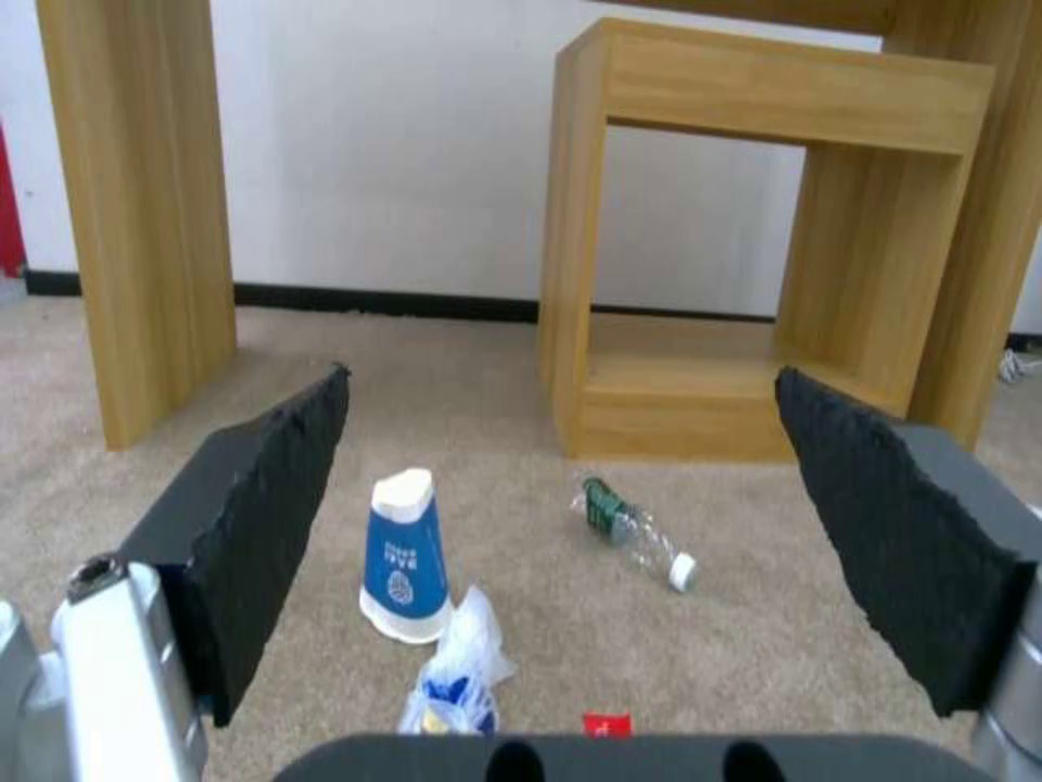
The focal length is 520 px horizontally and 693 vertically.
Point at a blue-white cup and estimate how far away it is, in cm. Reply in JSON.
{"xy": [404, 559], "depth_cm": 50.1}
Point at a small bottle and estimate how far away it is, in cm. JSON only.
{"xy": [635, 534], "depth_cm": 63.7}
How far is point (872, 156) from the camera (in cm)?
95.8
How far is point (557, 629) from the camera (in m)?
0.553
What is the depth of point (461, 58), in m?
1.274
